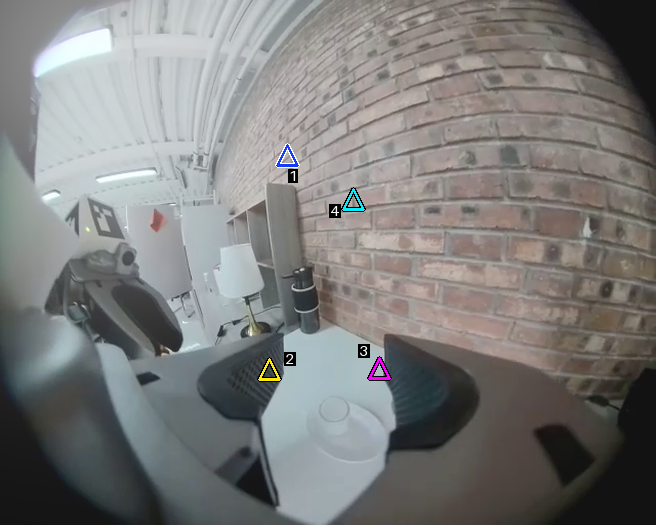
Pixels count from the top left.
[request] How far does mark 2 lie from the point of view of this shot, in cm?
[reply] 5.9 centimeters
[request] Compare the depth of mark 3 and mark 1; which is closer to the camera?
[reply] Mark 3
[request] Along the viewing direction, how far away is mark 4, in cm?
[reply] 43.9 centimeters
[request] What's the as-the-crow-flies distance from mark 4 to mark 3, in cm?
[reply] 50.2 centimeters
